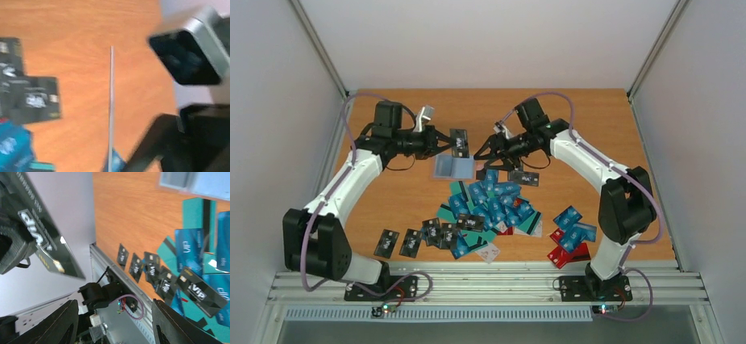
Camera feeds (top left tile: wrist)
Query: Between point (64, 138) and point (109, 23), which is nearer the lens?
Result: point (64, 138)
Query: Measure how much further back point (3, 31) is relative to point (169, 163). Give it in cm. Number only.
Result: 14.4
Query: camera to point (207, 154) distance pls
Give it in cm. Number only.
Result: 22.2
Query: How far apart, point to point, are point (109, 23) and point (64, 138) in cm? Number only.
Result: 22.0
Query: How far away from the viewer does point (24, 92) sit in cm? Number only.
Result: 38.4
